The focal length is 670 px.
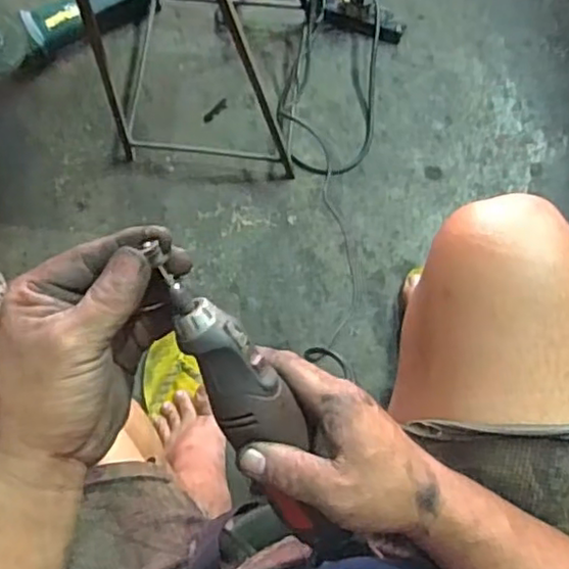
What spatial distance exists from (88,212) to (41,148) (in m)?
0.14

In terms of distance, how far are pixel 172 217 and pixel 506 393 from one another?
2.329ft

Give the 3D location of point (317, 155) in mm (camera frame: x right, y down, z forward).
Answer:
(53, -197, 1040)

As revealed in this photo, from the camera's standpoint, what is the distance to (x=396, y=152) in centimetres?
103.4

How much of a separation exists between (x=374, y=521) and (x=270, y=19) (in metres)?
0.90

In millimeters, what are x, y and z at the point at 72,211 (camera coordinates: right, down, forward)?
(-326, -110, 1052)

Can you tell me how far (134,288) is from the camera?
359 mm

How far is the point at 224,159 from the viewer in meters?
1.05

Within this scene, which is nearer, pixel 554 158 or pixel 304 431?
pixel 304 431

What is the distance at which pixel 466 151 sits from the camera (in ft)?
3.38

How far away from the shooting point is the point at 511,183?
1.02 m

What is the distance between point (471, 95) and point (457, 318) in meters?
0.68

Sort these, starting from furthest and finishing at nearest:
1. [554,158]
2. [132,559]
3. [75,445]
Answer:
[554,158] → [132,559] → [75,445]

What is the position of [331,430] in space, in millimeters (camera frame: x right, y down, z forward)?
(29, 89, 399)

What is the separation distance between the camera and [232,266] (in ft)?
3.35

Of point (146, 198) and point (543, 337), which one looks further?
point (146, 198)

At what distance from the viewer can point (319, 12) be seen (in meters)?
1.07

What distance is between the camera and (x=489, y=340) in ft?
1.46

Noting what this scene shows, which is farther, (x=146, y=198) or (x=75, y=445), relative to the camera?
(x=146, y=198)

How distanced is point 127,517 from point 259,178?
65.5cm

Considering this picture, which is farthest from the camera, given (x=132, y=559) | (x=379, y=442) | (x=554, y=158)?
(x=554, y=158)

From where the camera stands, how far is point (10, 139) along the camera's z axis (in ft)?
3.59

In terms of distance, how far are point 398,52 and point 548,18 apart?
0.25 metres
